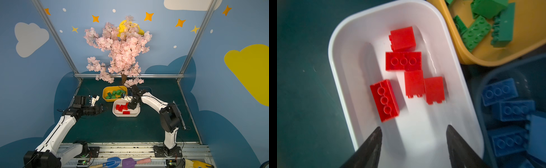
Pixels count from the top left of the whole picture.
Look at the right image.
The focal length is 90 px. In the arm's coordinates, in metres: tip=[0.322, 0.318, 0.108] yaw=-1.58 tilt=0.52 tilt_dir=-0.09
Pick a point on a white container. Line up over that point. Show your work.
White container: at (338, 61)
Going straight down, the gripper lands at: (409, 106)
Error right in the image ≈ -0.094 m
Error up in the image ≈ 0.072 m
Image right, in the arm's axes = (cos(yaw), sin(yaw)) = (cos(-1.58), sin(-1.58)) = (-0.009, -1.000)
Image up, in the arm's axes = (-sin(yaw), cos(yaw)) = (1.000, -0.009)
Move = error right × image right + error up × image up = -0.094 × (-0.009, -1.000) + 0.072 × (1.000, -0.009) = (0.073, 0.093) m
Target = tip + move = (0.322, 0.318) + (0.073, 0.093) = (0.395, 0.411) m
Distance to move = √(0.073² + 0.093²) = 0.118 m
Lined up already (within 0.02 m)? 0.118 ≥ 0.02, so no
